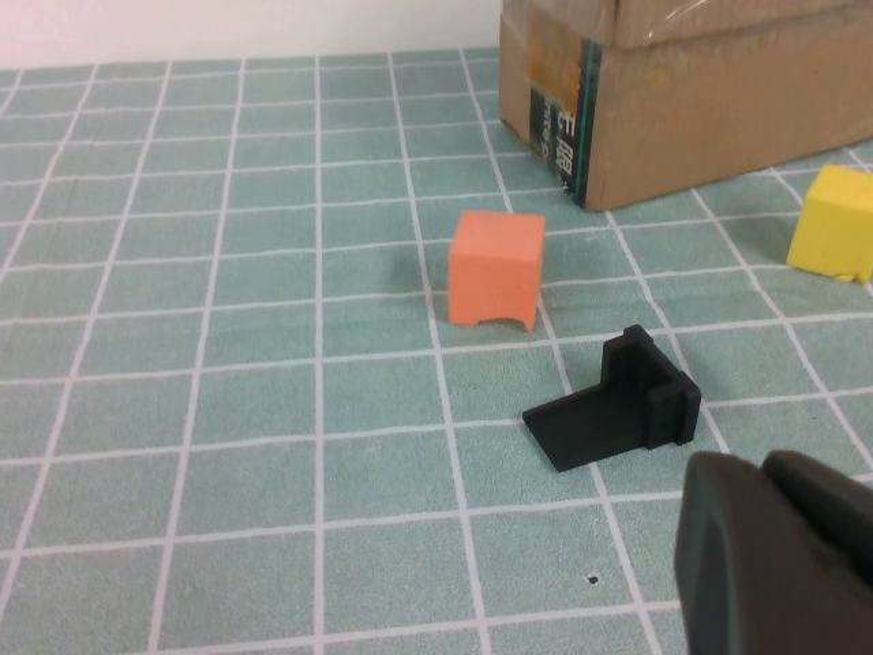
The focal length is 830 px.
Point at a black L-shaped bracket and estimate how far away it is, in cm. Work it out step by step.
Position in the image: (617, 401)
Edges: (557, 470), (675, 367)
Span in pixels = √((675 − 557)² + (470 − 367)²) = 157 px
Physical span ≈ 5.5 cm
Depth = focal length × physical span ÷ span in pixels = 830 × 5.5 ÷ 157 = 29.1 cm
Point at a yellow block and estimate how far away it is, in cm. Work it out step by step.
Position in the image: (835, 223)
Edges: (826, 276), (853, 169)
Span in pixels = √((853 − 826)² + (276 − 169)²) = 110 px
Physical span ≈ 4.8 cm
Depth = focal length × physical span ÷ span in pixels = 830 × 4.8 ÷ 110 = 36.2 cm
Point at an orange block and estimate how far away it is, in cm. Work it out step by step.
Position in the image: (498, 268)
Edges: (490, 321), (499, 212)
Span in pixels = √((499 − 490)² + (321 − 212)²) = 109 px
Physical span ≈ 4.6 cm
Depth = focal length × physical span ÷ span in pixels = 830 × 4.6 ÷ 109 = 35.0 cm
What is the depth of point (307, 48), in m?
0.569
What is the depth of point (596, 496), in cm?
28.2
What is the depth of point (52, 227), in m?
0.418
